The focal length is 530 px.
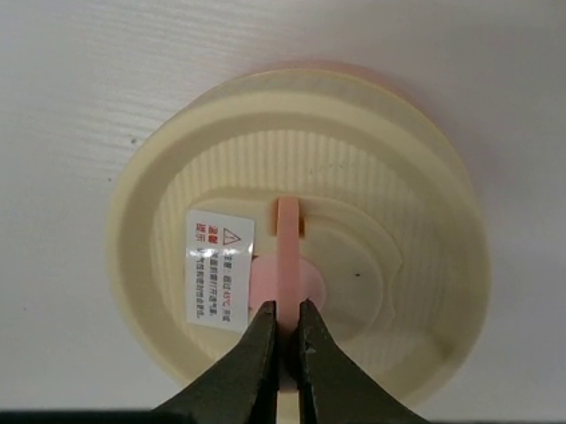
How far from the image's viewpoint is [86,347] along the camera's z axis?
260mm

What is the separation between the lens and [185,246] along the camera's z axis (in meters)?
0.154

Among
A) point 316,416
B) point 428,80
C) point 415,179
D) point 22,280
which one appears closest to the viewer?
point 316,416

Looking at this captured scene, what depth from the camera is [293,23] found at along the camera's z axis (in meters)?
0.188

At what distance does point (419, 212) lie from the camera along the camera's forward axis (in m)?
0.139

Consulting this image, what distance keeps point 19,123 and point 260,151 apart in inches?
5.11

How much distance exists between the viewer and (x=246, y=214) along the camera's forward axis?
14.5 centimetres

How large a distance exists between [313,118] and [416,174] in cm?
3.0

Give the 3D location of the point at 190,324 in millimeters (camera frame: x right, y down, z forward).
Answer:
(-29, 36, 165)

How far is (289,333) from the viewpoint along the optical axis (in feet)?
0.394

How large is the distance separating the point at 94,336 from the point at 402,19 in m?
0.199

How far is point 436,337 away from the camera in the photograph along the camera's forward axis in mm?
153

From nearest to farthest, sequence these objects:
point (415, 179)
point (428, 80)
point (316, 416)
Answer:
point (316, 416), point (415, 179), point (428, 80)

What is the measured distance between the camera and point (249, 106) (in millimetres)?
132

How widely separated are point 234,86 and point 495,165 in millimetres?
110

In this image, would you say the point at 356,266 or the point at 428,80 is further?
the point at 428,80

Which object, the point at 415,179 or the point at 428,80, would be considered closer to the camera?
the point at 415,179

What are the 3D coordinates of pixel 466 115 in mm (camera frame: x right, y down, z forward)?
(67, -35, 191)

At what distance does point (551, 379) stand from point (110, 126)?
0.221 metres

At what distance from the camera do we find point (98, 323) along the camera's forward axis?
0.830 ft

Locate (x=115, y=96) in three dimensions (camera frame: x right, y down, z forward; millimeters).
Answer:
(-65, -44, 208)

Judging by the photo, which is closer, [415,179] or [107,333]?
[415,179]
